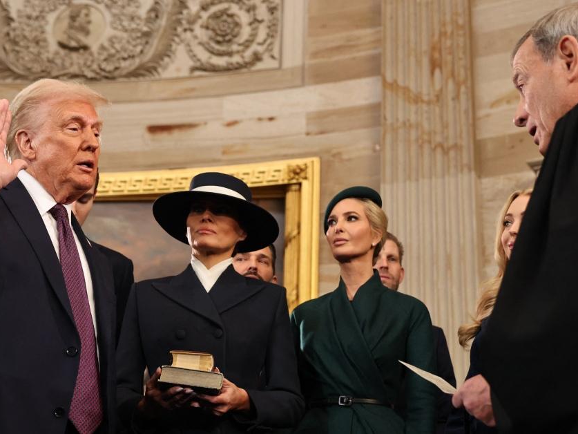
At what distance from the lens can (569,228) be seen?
6.35 feet

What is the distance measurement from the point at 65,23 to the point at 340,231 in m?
5.01

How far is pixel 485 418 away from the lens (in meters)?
2.11

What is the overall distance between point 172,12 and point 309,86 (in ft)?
5.16

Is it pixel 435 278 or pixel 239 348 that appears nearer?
pixel 239 348

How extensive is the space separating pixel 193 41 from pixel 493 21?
269cm

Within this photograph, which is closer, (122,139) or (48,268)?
(48,268)

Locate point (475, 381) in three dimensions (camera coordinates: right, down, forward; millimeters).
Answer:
(463, 409, 2143)

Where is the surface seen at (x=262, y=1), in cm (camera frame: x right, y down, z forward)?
(-23, -192, 771)

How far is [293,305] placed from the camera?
21.3ft

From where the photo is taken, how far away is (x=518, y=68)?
8.14 ft

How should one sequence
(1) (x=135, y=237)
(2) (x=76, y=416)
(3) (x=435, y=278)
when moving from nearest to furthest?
(2) (x=76, y=416)
(3) (x=435, y=278)
(1) (x=135, y=237)

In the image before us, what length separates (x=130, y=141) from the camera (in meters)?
7.59

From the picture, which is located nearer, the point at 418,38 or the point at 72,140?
the point at 72,140

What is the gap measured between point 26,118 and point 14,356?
980 mm

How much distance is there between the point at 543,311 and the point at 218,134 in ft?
18.7

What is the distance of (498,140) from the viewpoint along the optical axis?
6423 mm

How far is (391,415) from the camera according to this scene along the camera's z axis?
3.48 meters

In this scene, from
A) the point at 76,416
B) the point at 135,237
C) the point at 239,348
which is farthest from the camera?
the point at 135,237

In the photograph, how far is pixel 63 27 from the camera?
316 inches

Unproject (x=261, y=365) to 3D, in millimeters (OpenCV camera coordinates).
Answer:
(-105, 568, 3304)

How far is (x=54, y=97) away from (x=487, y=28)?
14.5 ft

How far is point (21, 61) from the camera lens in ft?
26.2
